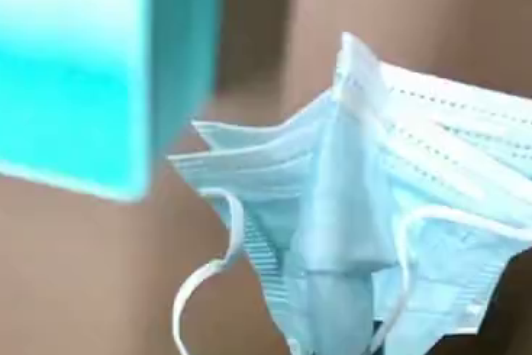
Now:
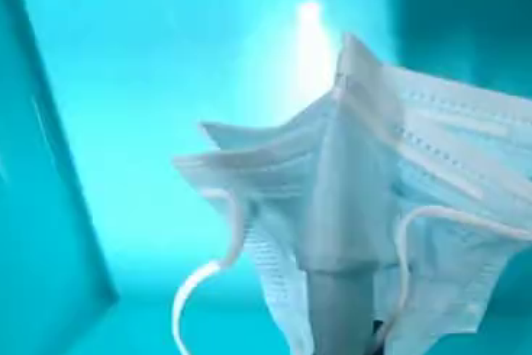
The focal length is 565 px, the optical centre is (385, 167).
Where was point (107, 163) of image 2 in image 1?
out of view
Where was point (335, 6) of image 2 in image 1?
out of view
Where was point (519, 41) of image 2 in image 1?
out of view
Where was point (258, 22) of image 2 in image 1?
out of view
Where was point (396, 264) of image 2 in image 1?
moved
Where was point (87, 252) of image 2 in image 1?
out of view
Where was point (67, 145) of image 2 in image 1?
out of view
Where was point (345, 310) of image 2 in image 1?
moved
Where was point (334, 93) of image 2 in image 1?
moved
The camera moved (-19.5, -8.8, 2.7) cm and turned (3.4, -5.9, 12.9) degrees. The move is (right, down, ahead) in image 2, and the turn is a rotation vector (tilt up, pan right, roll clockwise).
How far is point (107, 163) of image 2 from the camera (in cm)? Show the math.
Same point in image 1: out of view, so can't triangulate
Estimated depth ≈ 31.9 cm
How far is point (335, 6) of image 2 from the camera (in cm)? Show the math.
Same point in image 1: out of view, so can't triangulate
Estimated depth ≈ 26.9 cm
